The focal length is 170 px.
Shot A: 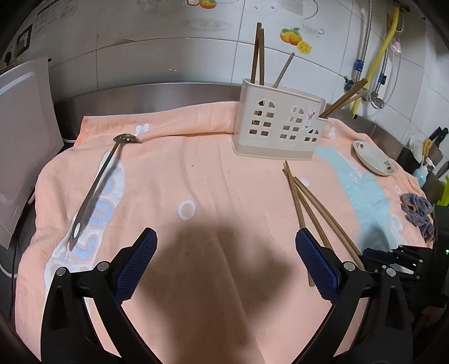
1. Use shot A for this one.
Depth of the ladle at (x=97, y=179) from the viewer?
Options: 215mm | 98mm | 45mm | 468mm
215mm
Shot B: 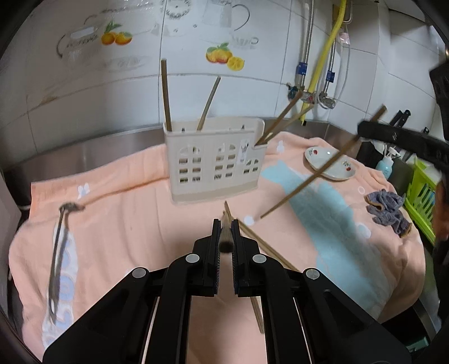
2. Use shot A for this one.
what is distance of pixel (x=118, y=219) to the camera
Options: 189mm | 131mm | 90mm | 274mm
189mm
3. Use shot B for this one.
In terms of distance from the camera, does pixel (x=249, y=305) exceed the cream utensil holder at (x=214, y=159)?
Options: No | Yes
No
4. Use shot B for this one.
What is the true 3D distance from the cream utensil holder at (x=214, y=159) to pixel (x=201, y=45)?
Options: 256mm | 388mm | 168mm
256mm
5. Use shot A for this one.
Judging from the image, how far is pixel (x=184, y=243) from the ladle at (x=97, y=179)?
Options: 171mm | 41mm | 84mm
171mm
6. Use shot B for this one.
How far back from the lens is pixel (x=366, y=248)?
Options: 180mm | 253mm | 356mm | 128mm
253mm
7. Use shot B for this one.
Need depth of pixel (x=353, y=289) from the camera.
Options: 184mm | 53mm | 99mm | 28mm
184mm
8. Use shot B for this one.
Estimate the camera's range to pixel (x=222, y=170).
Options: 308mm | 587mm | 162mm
308mm
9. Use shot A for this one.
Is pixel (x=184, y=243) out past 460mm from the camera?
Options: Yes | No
No
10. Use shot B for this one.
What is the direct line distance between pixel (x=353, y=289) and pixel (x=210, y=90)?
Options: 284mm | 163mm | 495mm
495mm
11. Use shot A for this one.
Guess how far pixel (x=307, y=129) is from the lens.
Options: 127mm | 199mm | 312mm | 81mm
312mm
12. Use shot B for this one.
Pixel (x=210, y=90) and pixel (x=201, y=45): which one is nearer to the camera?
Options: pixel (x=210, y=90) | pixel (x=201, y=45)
pixel (x=201, y=45)
